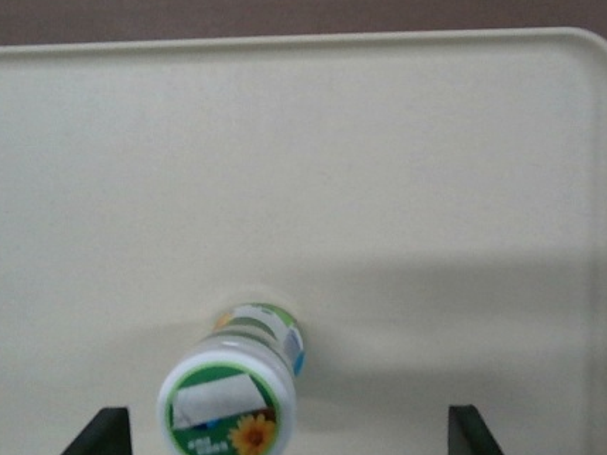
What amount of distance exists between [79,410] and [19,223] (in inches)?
4.29

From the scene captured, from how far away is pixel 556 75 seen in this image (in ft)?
0.891

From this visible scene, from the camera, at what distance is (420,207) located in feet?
0.932

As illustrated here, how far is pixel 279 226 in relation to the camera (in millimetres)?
291

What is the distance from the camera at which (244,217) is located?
292mm

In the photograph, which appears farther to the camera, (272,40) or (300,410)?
(300,410)

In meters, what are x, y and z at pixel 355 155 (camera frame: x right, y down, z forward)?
(0.027, -0.038, 0.284)

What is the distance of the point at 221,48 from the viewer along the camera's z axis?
0.284 m

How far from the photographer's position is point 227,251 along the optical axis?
295 millimetres

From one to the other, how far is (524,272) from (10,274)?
278 mm

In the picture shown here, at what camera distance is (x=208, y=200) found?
0.293m

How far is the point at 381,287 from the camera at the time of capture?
0.290 meters

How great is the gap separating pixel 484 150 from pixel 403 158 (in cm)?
4.2

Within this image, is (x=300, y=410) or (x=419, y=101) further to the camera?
(x=300, y=410)

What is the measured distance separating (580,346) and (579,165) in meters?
0.096

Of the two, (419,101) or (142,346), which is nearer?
(419,101)

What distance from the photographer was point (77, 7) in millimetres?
290

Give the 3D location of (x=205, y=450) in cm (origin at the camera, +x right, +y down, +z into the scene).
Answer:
(-3.6, 8.3, 20.5)

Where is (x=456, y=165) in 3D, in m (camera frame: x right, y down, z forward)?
(0.080, -0.032, 0.280)

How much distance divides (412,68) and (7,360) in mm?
272

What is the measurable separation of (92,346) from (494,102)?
0.828ft
